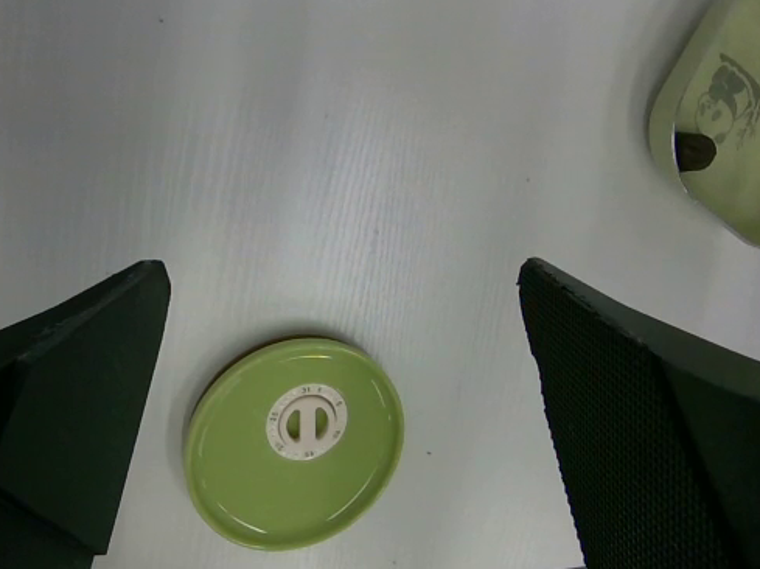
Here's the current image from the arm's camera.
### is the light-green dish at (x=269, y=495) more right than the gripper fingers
nope

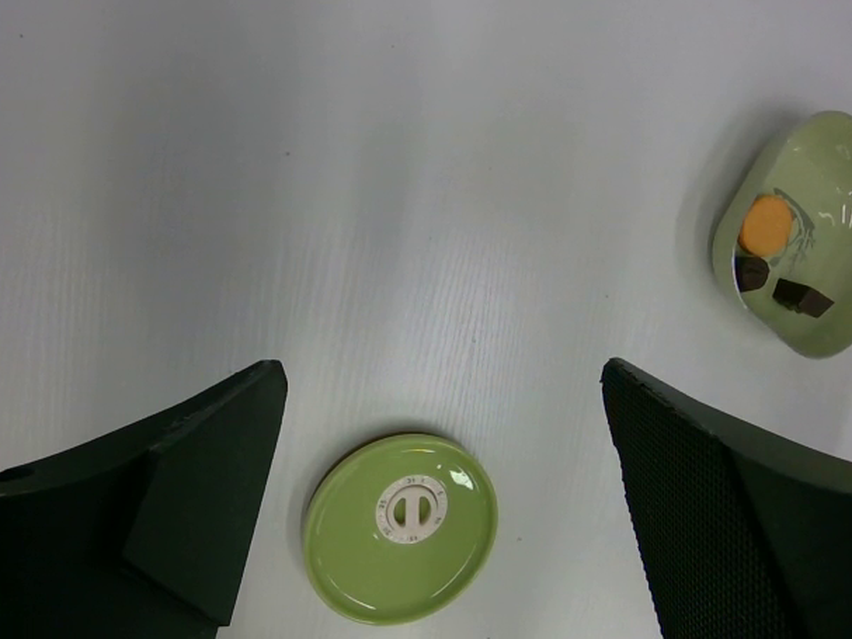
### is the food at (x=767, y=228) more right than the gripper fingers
yep

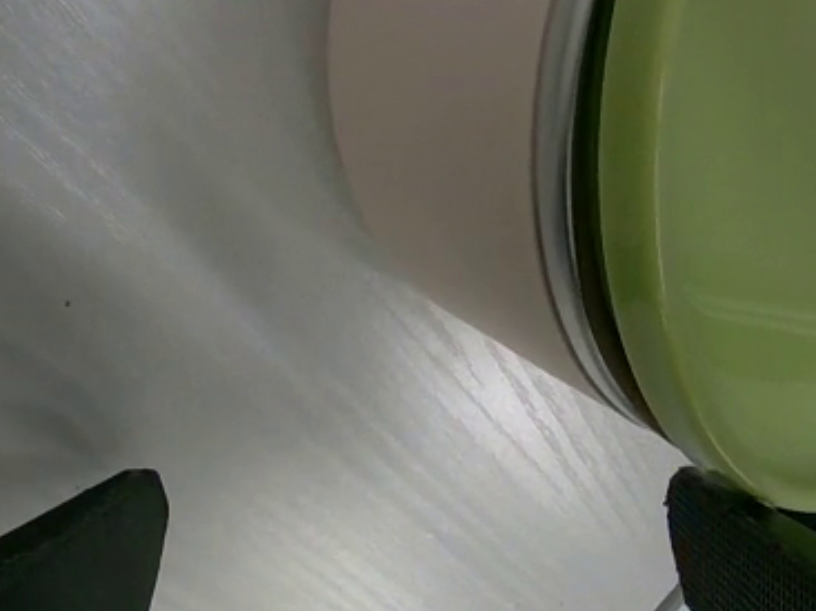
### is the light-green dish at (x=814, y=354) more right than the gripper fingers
yep

